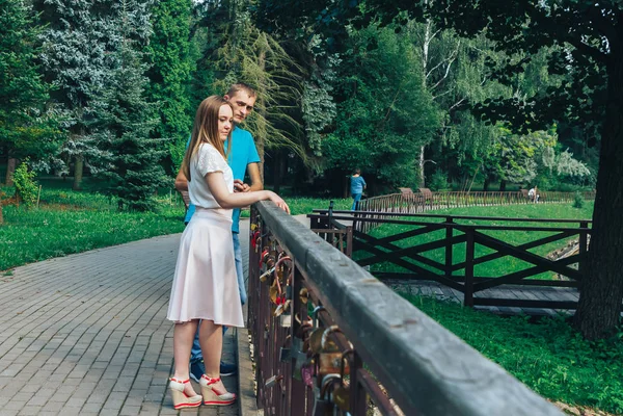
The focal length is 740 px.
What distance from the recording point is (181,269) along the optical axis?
13.7ft

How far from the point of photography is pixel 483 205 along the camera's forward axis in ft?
159

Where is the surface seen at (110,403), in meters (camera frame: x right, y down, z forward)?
(-1.25, 1.21, 4.58)

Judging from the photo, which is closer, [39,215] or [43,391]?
[43,391]

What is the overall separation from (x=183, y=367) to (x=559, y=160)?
5988 centimetres

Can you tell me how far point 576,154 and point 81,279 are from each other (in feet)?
224

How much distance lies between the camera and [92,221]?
2131cm

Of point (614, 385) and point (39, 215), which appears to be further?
point (39, 215)

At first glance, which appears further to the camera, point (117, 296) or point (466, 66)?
point (466, 66)

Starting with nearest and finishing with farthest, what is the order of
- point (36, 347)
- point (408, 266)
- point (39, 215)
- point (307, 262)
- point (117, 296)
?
1. point (307, 262)
2. point (36, 347)
3. point (117, 296)
4. point (408, 266)
5. point (39, 215)

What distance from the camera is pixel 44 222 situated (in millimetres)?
19922

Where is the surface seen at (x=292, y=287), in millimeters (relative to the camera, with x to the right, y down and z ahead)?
(-71, 295, 2734)

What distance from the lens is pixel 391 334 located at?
96 centimetres

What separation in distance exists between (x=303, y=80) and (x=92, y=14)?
11.3 metres

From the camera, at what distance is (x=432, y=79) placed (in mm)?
47188

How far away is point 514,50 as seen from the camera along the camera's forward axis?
11555 millimetres

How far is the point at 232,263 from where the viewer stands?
4254 mm

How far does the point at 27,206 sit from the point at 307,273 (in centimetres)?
2364

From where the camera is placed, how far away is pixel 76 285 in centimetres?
956

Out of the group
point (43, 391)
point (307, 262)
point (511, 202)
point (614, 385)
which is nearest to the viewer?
point (307, 262)

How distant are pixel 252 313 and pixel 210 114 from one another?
7.44 ft

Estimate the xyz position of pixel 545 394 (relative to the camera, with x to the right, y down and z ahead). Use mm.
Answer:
(2002, 1594, 6297)

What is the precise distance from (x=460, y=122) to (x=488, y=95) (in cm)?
478
